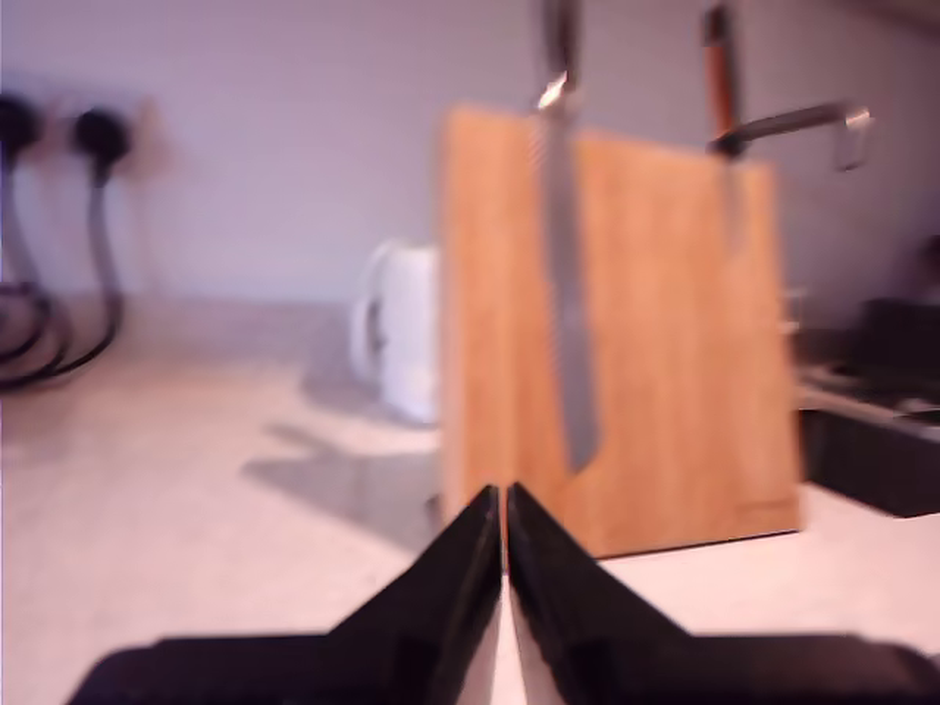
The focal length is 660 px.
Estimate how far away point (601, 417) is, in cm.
41.3
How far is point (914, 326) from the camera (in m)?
1.032
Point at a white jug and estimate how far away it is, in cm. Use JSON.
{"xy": [406, 373], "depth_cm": 68.5}
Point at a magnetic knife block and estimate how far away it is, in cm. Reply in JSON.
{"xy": [696, 463], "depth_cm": 44.2}
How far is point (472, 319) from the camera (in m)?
0.383
